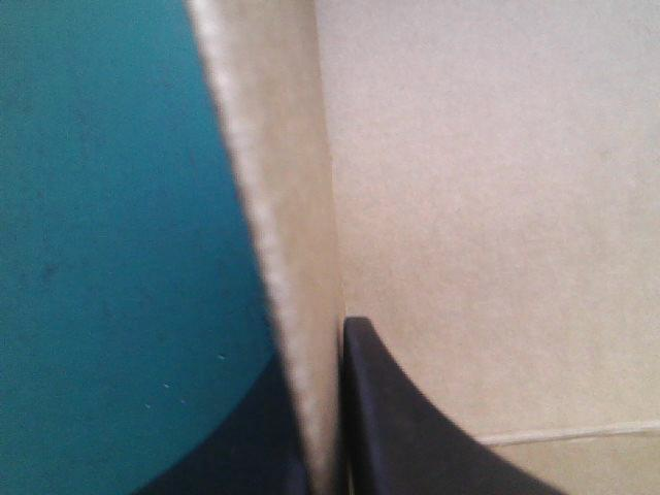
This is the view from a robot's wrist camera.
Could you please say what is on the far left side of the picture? A flat teal surface
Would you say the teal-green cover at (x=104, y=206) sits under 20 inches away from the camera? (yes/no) yes
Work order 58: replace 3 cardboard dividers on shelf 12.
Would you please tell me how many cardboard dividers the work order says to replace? The work order says to replace 3 cardboard dividers.
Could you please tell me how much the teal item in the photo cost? Sorry, I can't tell.
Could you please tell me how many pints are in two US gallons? There are 16 US pints in two US gallons.
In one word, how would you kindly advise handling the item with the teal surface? Gently
